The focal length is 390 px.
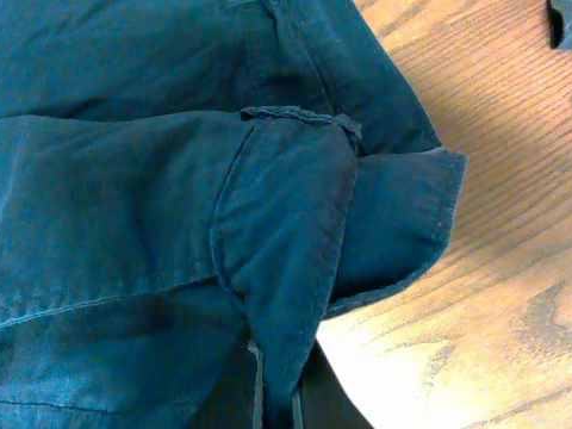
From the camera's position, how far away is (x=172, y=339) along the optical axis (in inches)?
7.64

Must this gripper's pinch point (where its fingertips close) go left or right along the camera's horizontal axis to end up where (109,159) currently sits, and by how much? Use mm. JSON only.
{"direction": "left", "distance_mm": 91}

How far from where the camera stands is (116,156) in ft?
0.663

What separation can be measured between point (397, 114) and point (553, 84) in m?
0.118

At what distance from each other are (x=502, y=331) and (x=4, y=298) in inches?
10.84

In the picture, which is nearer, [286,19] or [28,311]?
[28,311]

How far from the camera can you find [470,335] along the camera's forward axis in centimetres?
23.0

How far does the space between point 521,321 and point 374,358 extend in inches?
3.59

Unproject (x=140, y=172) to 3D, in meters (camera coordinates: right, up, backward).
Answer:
(-0.077, 0.022, -0.201)

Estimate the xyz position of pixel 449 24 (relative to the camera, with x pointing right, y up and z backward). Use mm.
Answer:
(112, 130, -265)

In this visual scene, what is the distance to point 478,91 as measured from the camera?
25.7 cm

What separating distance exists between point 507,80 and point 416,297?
157 mm

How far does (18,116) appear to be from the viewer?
0.775 ft

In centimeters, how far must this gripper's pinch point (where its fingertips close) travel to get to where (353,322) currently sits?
14.3

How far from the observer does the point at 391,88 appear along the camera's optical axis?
23.6 cm

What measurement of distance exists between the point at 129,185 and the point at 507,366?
0.237m

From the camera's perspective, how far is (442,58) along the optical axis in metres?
0.260

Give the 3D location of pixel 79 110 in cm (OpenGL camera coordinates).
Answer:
(-13.0, 6.6, -23.8)

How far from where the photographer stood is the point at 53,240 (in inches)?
7.57

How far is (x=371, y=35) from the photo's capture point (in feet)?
0.801

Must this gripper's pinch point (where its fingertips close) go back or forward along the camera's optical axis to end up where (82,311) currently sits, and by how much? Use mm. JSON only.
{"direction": "forward", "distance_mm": 98}

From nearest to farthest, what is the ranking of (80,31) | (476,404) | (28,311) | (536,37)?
(28,311), (476,404), (80,31), (536,37)

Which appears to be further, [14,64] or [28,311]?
[14,64]

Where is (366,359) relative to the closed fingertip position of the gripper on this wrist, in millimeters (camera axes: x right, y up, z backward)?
(49, -49, -130)

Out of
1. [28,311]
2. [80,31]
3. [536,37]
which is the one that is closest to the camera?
[28,311]

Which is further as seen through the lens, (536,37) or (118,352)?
(536,37)

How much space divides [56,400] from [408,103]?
252mm
